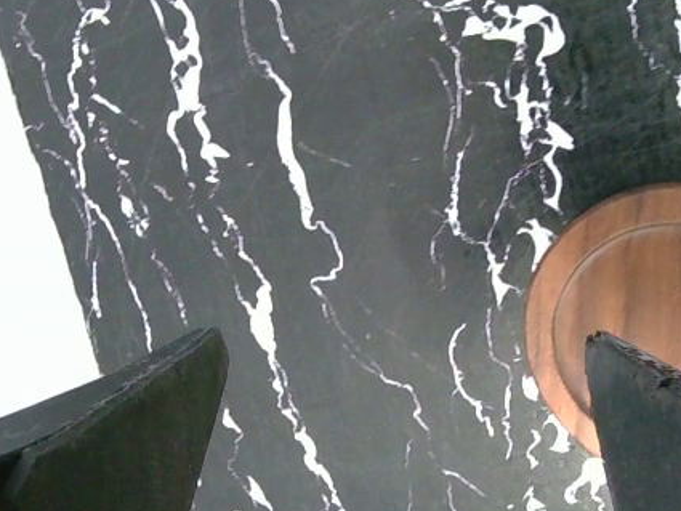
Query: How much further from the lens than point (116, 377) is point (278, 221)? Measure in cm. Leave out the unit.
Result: 13
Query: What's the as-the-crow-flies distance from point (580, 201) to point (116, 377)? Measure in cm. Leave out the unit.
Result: 13
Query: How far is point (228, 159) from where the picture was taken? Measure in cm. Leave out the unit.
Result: 25
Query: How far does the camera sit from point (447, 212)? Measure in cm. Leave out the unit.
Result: 20
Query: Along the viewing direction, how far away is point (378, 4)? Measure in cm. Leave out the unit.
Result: 21
